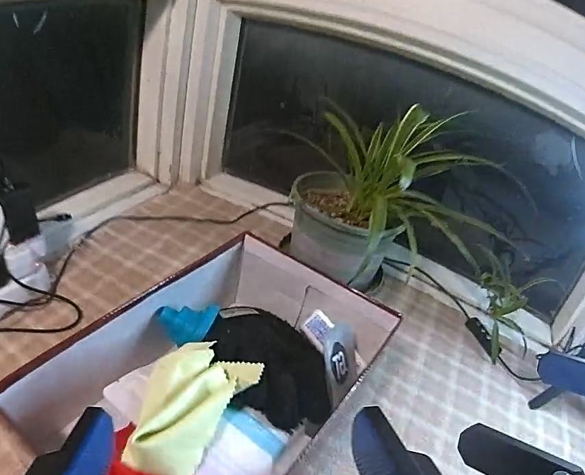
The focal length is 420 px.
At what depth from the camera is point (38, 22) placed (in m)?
0.383

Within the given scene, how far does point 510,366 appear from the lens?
498mm

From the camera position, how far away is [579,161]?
463mm

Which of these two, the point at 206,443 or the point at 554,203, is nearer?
the point at 206,443

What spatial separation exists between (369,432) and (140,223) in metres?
0.551

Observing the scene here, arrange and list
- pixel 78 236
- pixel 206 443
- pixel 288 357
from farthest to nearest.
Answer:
1. pixel 78 236
2. pixel 288 357
3. pixel 206 443

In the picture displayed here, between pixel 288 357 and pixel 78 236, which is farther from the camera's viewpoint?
pixel 78 236

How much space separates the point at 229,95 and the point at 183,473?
0.596 meters

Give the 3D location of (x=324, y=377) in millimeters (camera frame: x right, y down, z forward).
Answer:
(30, 120, 348)

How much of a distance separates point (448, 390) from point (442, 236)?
0.811 feet

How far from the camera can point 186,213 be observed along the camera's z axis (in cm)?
63.7

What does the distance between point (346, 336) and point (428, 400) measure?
0.475ft

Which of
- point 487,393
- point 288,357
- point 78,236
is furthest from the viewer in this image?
point 78,236

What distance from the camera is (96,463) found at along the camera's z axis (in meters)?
0.085

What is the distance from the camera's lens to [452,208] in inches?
22.89

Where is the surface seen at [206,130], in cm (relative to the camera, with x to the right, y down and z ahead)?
(-13.6, -18.0, 67.1)

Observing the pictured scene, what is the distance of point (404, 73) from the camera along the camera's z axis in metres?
0.542

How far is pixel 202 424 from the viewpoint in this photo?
225mm

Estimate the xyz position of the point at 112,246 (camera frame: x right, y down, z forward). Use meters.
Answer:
(-0.240, 0.007, 0.530)

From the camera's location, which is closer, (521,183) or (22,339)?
(22,339)

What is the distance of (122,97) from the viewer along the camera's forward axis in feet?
1.930

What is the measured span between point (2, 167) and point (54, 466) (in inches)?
18.06

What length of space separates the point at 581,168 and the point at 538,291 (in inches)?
7.90
